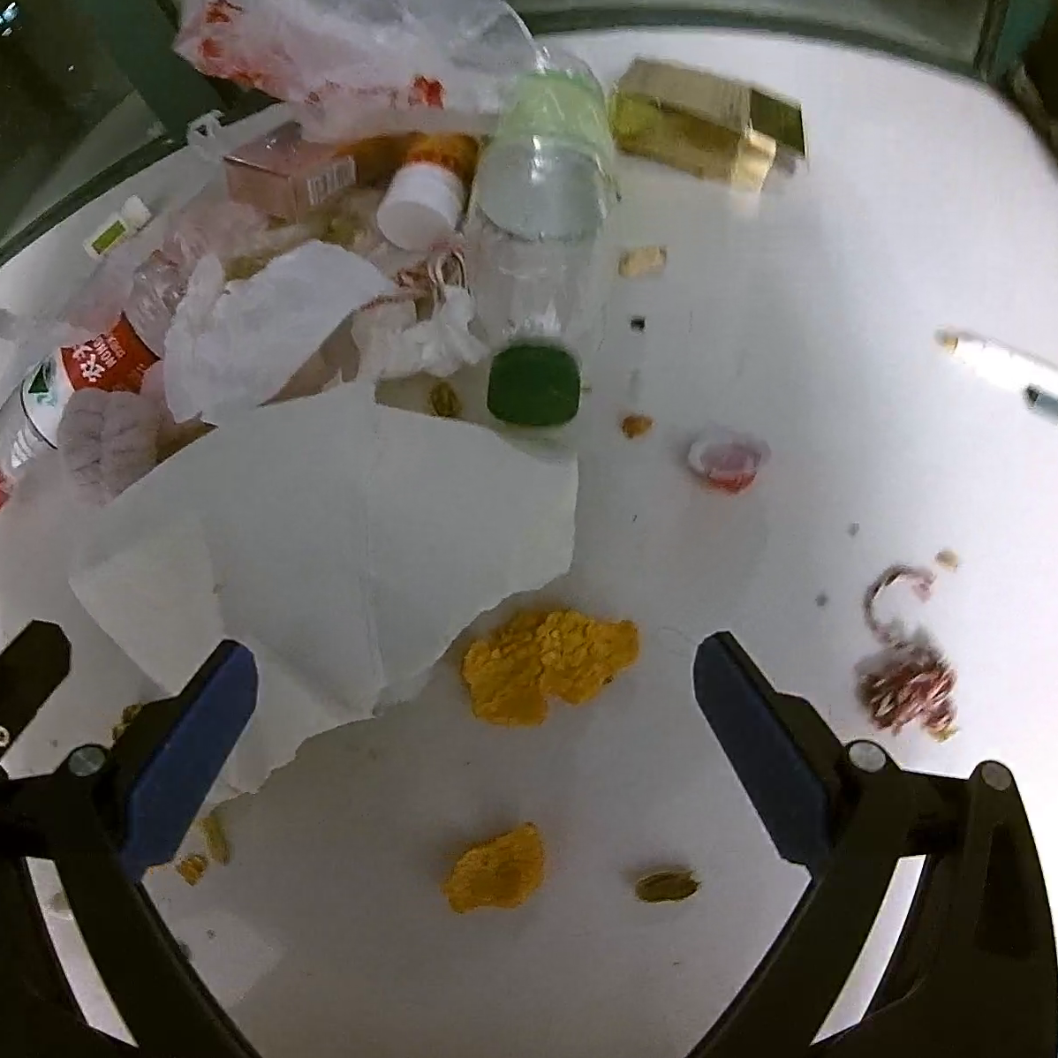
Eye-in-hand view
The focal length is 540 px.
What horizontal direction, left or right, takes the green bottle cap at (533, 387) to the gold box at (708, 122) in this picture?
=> right
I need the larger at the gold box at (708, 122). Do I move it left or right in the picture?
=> right
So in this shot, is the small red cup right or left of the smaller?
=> right
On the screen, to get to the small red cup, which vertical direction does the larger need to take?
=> up
